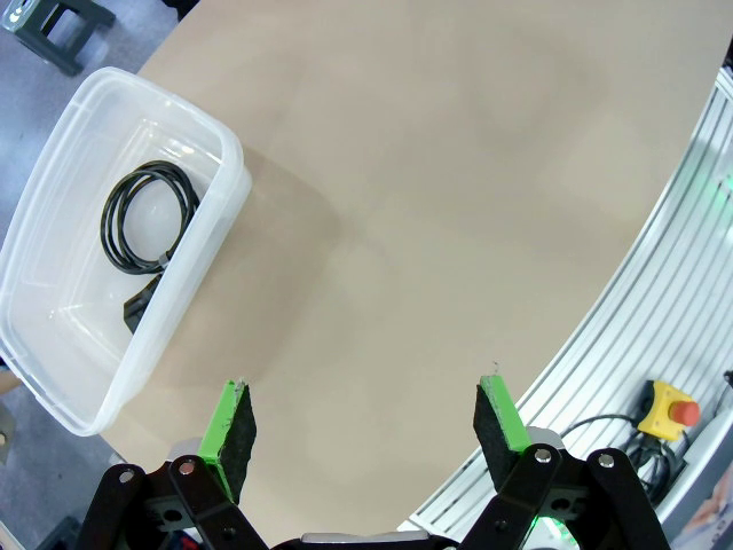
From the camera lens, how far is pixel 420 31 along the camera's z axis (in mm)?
407

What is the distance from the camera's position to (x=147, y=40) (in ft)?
4.314

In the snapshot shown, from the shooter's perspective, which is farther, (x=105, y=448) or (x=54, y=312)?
(x=105, y=448)

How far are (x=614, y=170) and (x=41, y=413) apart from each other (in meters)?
2.094

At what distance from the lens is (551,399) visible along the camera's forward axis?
1.831 feet

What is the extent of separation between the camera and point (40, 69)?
1.354 metres

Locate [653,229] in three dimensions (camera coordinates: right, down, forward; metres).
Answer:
(0.453, -0.083, 0.539)

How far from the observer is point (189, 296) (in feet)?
1.330

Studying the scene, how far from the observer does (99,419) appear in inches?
12.52

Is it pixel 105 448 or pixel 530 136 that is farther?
pixel 105 448

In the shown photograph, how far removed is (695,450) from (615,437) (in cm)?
18.1

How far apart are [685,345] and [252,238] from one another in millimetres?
682

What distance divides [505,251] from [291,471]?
33.5cm

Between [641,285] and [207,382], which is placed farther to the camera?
[641,285]

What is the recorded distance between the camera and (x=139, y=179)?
1.312 feet

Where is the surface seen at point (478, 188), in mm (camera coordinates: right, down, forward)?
(116, -97, 410)

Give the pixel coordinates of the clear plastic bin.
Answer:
(184, 281)

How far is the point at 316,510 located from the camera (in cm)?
43.0
